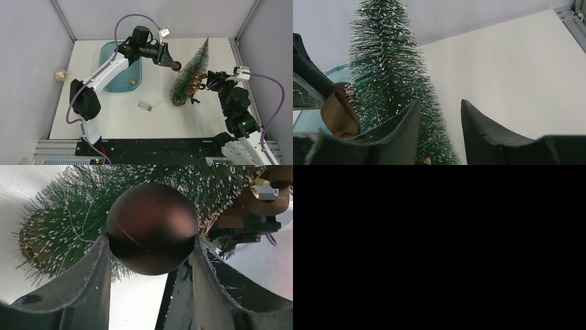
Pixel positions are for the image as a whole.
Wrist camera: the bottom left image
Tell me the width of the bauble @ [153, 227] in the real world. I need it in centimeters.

4.4

